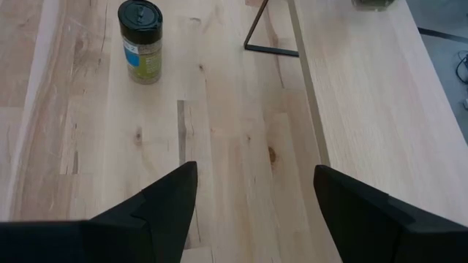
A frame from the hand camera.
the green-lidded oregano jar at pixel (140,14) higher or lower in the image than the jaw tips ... higher
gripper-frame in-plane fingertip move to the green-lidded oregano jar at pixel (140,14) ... 0.108 metres left, 0.085 metres up
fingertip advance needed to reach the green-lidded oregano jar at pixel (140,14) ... 0.175 metres
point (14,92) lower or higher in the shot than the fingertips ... higher
